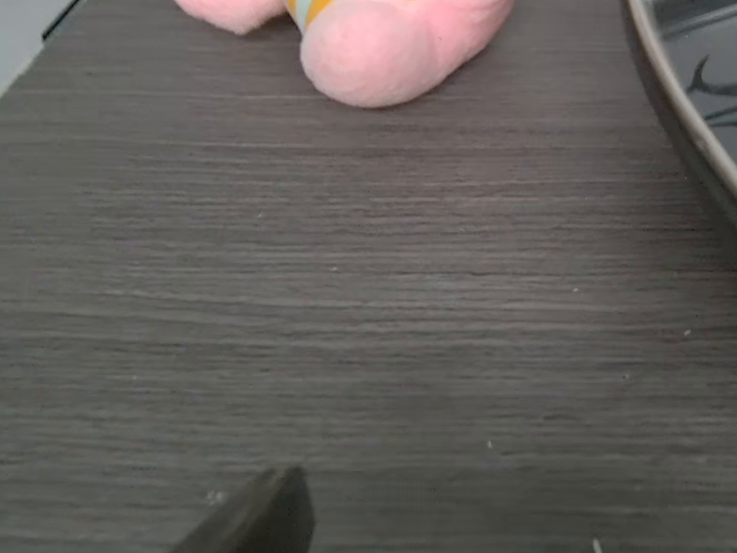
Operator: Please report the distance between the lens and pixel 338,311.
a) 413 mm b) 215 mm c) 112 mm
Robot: b) 215 mm
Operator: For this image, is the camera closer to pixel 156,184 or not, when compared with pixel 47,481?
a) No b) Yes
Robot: a) No
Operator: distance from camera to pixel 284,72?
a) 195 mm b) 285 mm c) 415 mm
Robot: b) 285 mm
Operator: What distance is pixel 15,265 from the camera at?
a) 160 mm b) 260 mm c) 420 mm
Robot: b) 260 mm
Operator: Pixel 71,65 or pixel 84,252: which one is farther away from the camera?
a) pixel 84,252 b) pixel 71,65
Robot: b) pixel 71,65
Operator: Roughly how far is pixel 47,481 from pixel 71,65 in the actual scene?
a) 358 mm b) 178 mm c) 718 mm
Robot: b) 178 mm
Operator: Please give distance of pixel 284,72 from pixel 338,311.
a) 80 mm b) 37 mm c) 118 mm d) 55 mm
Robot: c) 118 mm
